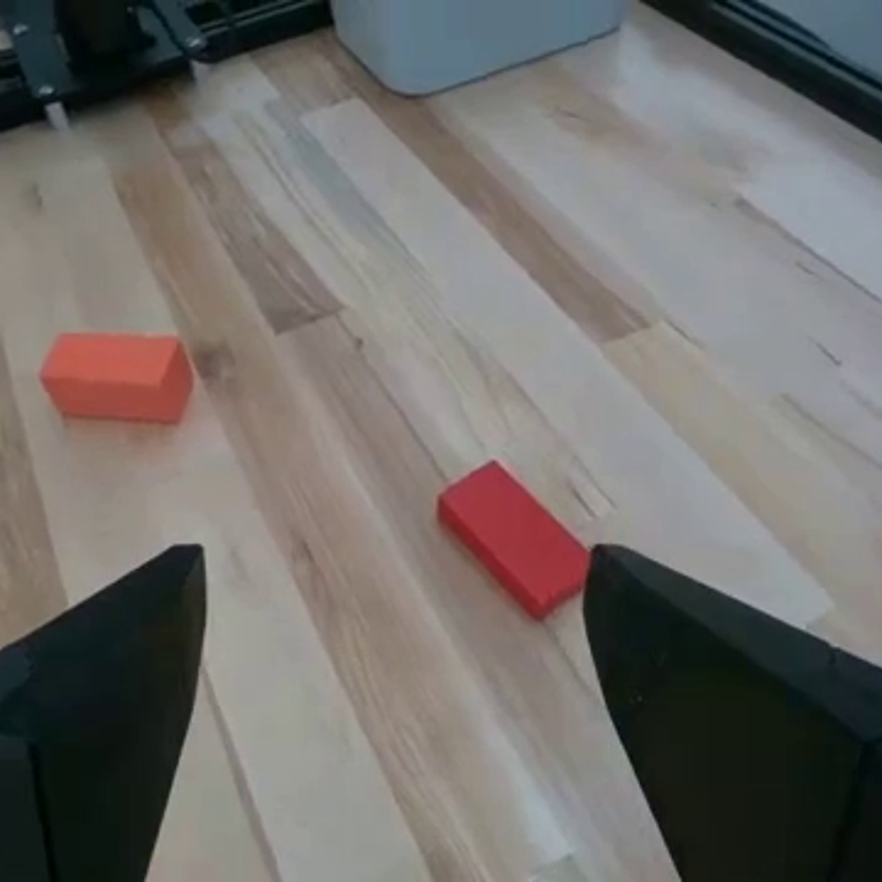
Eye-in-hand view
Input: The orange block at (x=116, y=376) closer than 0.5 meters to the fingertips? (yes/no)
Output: yes
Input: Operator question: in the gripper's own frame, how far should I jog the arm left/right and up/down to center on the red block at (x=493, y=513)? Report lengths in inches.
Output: right 2.1 inches, then down 3.1 inches
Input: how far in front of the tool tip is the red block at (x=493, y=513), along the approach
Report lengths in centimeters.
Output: 18.8 centimeters
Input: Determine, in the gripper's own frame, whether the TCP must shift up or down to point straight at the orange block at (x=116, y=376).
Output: down
